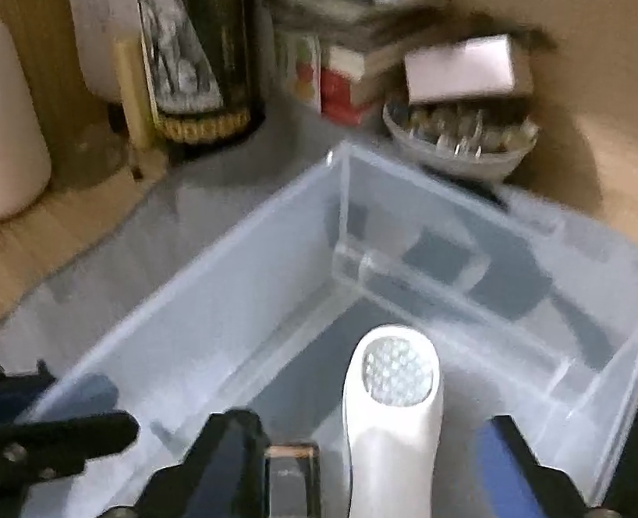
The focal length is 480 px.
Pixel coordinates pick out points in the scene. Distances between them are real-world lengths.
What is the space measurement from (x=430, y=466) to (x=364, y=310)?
10.2 cm

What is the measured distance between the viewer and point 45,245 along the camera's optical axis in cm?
31.1

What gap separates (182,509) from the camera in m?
0.07

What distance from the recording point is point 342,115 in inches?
12.63

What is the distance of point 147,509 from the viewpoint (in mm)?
74

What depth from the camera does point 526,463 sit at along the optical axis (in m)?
0.09

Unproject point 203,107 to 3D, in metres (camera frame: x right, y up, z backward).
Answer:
(-0.072, 0.094, -0.283)

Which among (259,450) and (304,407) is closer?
(259,450)

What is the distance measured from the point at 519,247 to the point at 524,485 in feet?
0.41

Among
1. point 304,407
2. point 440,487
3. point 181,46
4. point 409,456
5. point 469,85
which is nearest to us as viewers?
point 409,456

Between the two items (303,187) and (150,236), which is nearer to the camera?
(303,187)

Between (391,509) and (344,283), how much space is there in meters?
0.13

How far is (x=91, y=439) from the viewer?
0.14m

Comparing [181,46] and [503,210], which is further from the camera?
[503,210]

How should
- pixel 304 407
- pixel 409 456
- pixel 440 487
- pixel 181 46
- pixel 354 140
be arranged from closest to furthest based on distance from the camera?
pixel 409 456, pixel 440 487, pixel 304 407, pixel 181 46, pixel 354 140

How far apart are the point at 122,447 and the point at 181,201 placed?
18.8cm

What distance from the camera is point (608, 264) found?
27.1 centimetres

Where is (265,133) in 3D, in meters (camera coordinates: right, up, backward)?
(-0.036, 0.083, -0.313)

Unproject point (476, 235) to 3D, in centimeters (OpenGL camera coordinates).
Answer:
(6.8, 1.1, -20.0)

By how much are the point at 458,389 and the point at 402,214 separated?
0.09 metres

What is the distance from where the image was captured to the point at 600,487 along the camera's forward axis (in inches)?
4.47

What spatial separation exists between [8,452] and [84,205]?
10.55 inches

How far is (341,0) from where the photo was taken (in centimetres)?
26.5
